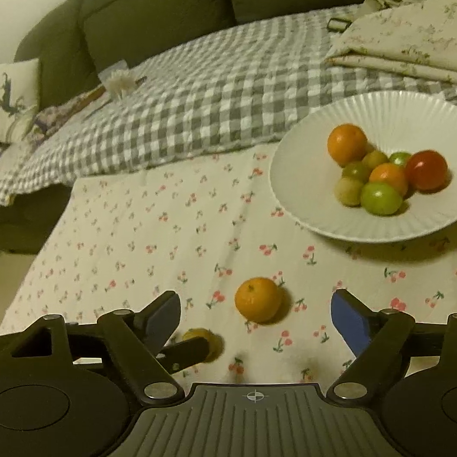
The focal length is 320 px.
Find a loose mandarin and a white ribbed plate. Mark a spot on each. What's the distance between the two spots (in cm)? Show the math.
Loose mandarin: pixel (258, 299), depth ≈ 24.0 cm
White ribbed plate: pixel (420, 114), depth ≈ 30.1 cm
Difference in the image plane ≈ 24.4 cm
Depth difference = 30.1 - 24.0 = 6.1 cm
Distance = √(difference in the image plane² + depth difference²) = √(24.4² + 6.1²) = 25.2 cm
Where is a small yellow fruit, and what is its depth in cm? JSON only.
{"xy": [198, 334], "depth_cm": 24.3}
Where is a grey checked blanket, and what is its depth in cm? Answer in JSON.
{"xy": [213, 92], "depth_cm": 44.6}
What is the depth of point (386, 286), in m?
0.231
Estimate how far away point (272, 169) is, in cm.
31.3
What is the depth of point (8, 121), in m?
1.023
